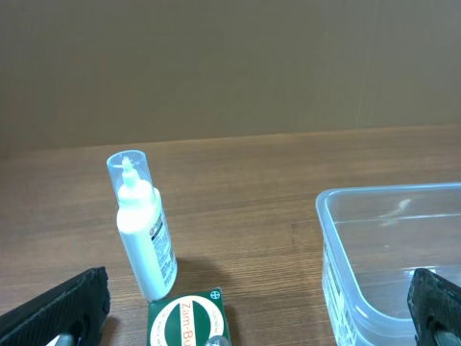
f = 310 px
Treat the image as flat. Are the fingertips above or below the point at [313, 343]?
above
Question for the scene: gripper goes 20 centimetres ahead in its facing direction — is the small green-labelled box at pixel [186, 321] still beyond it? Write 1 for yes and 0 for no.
0
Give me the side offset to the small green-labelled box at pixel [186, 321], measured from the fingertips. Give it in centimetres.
5.8 centimetres left
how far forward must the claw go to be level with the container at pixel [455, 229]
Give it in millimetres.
177 millimetres
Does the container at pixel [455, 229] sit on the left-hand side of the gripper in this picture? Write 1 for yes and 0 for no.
0
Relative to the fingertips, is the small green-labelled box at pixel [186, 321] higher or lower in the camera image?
lower
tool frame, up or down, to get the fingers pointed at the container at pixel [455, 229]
down
